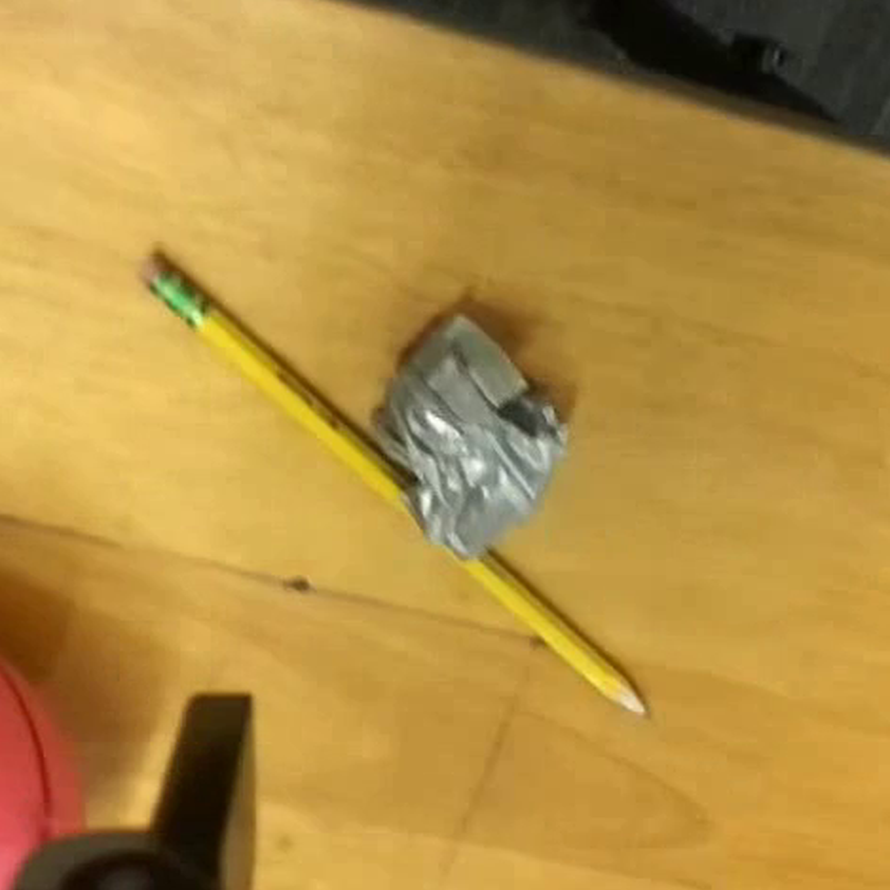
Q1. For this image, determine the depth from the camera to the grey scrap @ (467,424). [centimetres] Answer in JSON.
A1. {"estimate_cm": 31.9}

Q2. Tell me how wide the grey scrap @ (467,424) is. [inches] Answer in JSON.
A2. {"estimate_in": 1.8}

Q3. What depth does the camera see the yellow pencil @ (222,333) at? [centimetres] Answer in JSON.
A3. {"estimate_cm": 32.3}

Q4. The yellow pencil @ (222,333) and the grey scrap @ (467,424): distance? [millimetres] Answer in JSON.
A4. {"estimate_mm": 61}

